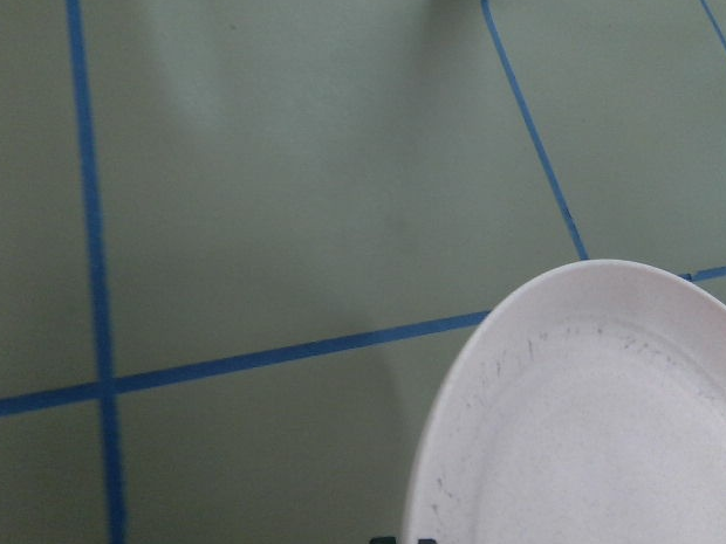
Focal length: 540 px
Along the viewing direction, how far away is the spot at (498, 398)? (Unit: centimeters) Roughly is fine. 21
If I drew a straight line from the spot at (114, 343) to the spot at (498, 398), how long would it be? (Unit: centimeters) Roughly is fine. 25
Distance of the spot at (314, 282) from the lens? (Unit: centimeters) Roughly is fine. 40
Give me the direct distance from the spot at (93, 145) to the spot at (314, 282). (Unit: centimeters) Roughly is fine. 18
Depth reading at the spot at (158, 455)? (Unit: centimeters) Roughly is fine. 32
